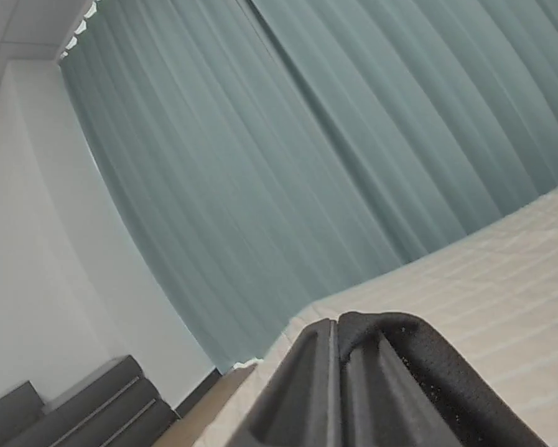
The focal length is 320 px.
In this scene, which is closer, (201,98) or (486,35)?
(486,35)

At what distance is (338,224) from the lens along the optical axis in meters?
1.581

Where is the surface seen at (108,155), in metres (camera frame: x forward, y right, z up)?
(2.293, -1.297, 0.463)

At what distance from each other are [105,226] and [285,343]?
173.7 centimetres

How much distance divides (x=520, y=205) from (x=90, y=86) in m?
2.896

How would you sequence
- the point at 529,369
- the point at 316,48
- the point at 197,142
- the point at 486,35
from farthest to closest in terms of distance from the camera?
the point at 197,142 → the point at 316,48 → the point at 486,35 → the point at 529,369

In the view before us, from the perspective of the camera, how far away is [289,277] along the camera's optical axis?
1869mm

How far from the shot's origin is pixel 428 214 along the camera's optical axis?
135.7 cm

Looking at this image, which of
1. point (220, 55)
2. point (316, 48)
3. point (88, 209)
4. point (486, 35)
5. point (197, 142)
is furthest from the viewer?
point (88, 209)

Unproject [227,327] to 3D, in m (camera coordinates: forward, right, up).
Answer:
(2.296, -0.368, -0.734)

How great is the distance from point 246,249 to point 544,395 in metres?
1.695

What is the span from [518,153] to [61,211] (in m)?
2.694

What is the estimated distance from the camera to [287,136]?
156.4cm

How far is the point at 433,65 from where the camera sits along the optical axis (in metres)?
1.129

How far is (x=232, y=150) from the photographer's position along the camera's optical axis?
175.2cm

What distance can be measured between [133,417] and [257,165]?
1.774 m

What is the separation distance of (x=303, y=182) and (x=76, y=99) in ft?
6.862

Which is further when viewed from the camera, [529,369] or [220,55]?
[220,55]

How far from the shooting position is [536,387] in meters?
0.379

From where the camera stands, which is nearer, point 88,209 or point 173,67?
point 173,67

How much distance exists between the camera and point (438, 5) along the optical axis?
3.372ft

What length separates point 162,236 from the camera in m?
2.260

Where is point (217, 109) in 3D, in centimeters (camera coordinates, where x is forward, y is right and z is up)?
(171.2, -35.3, 61.6)
